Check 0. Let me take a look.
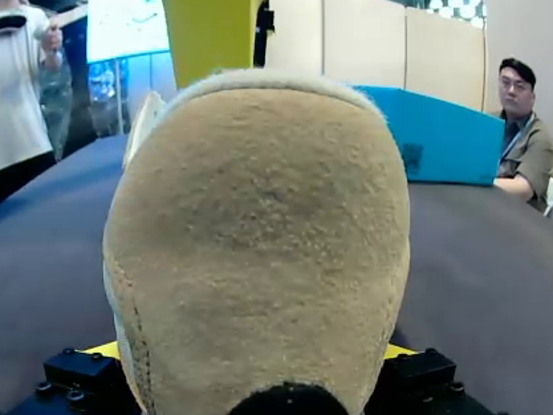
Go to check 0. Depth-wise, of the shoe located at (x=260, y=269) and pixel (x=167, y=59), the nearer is the shoe located at (x=260, y=269).
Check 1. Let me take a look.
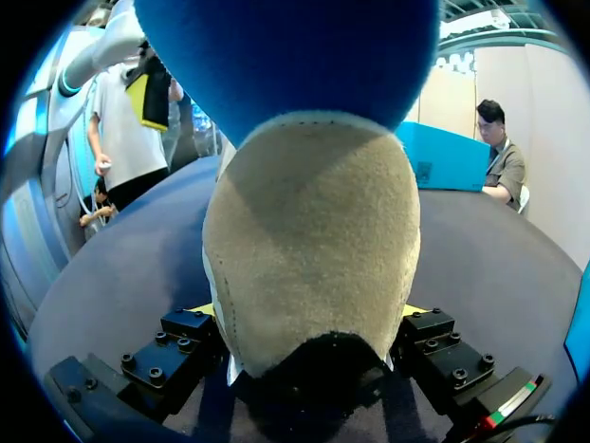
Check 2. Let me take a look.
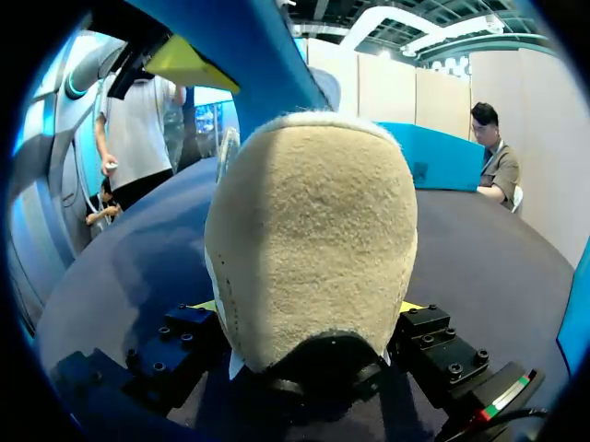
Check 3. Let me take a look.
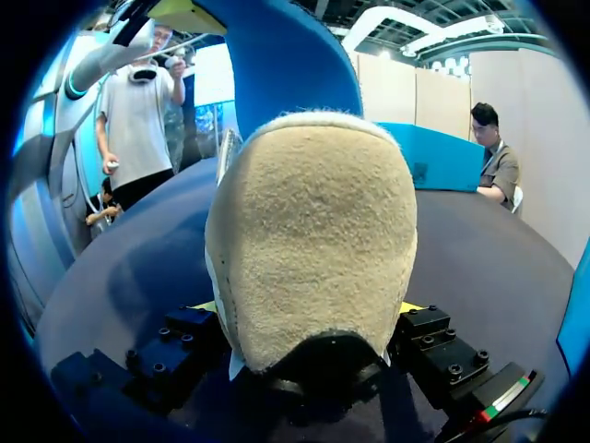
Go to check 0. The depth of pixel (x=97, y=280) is 0.167 m.
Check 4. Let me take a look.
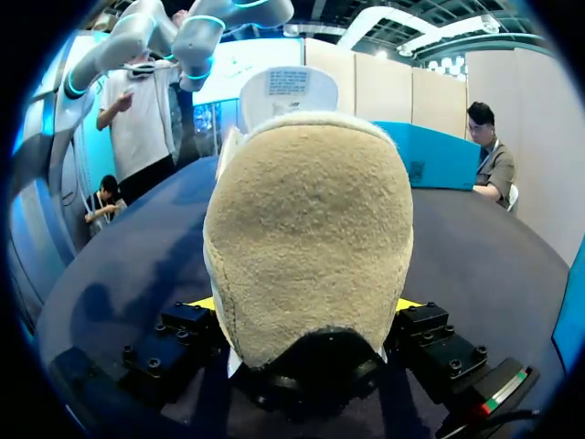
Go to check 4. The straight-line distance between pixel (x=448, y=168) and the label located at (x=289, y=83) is 0.446 m.
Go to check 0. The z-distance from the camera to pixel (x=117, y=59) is 1.437 m.
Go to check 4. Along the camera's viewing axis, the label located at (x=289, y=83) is 0.111 m out.
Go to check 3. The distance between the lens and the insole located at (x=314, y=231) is 0.053 m.
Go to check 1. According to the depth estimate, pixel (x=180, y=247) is 0.207 m from the camera.
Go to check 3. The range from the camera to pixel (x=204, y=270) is 0.166 m.
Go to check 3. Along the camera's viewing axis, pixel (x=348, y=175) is 0.051 m out.
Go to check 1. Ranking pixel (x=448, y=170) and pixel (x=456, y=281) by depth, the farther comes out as pixel (x=448, y=170).
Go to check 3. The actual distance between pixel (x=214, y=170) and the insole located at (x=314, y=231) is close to 0.622 m.
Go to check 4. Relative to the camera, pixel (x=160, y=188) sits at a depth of 0.414 m.
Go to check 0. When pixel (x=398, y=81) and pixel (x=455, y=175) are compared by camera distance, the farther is pixel (x=398, y=81).
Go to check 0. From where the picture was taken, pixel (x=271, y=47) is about 1.777 m away.
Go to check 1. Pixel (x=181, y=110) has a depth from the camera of 1.720 m.
